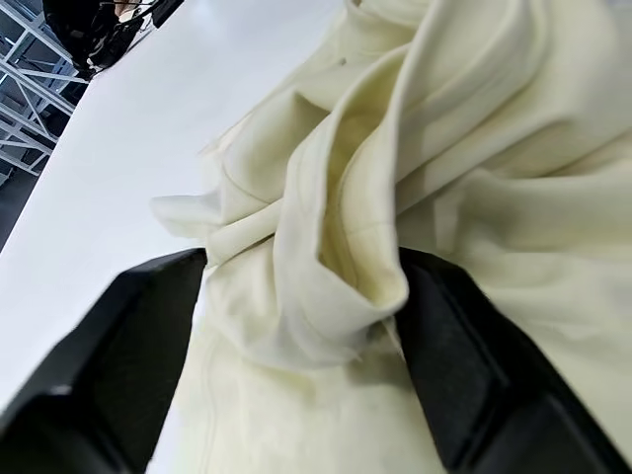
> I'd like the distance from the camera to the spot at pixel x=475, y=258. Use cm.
I'd estimate 9.6 cm.
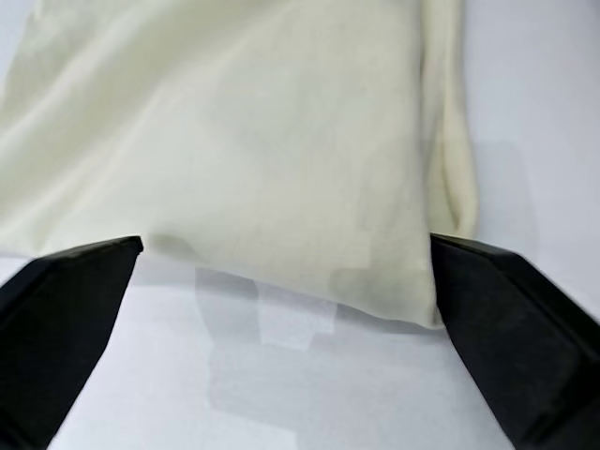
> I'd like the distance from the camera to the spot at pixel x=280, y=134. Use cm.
I'd estimate 9.6 cm.
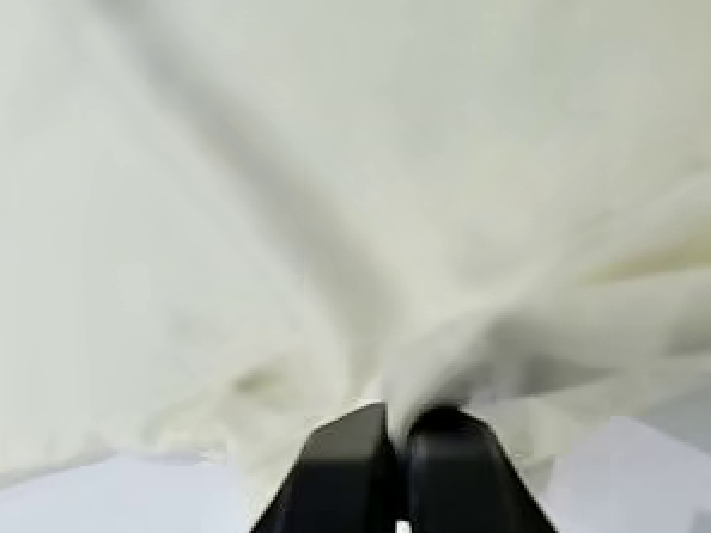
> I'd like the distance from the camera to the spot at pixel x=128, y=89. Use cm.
I'd estimate 24.5 cm.
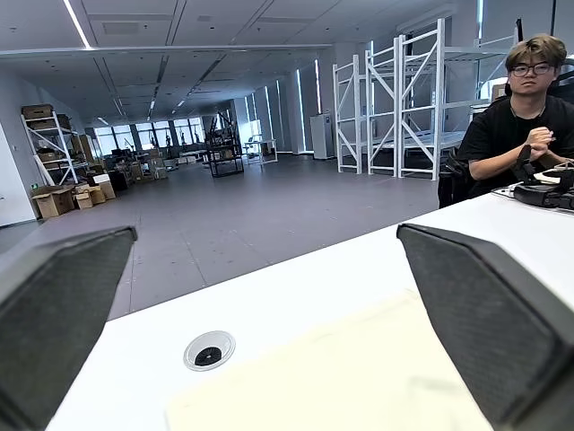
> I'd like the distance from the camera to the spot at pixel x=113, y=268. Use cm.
I'd estimate 8.4 cm.
